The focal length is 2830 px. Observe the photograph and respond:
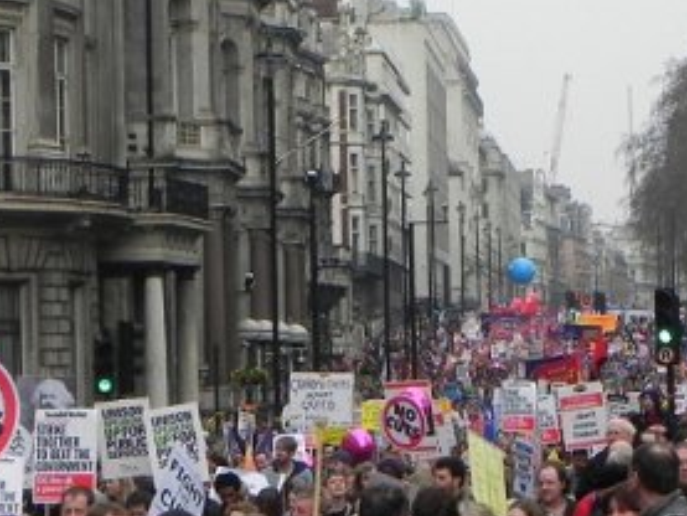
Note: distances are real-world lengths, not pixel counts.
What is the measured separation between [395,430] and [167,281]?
113 ft

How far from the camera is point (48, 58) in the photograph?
169 feet

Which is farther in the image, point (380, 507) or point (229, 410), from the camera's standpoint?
point (229, 410)

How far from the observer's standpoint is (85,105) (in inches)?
2139

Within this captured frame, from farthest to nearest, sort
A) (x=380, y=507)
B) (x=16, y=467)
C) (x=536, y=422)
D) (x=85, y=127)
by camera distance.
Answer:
(x=85, y=127), (x=536, y=422), (x=16, y=467), (x=380, y=507)

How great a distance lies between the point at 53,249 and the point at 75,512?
1423 inches

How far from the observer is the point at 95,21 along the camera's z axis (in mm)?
55893

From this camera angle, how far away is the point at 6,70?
5079 centimetres

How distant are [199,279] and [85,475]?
1712 inches

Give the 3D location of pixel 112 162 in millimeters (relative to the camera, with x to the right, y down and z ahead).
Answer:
(-4626, -1917, 57023)

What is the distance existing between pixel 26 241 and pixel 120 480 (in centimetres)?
2947

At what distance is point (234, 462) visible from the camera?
30057 millimetres

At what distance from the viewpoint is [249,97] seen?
73930mm

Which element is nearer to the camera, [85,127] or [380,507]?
[380,507]

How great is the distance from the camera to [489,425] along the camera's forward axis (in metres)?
38.0

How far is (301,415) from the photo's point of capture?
84.2 feet

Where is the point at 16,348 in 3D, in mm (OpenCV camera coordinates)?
(-5760, 1592, 50141)

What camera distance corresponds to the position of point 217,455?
28.1 m

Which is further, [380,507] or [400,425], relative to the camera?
[400,425]

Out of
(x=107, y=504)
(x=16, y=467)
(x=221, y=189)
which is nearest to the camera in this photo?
(x=107, y=504)

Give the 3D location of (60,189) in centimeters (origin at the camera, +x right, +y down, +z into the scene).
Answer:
(-506, -122, 5092)

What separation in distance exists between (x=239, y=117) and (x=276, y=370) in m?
20.0

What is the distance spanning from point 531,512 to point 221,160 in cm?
5518
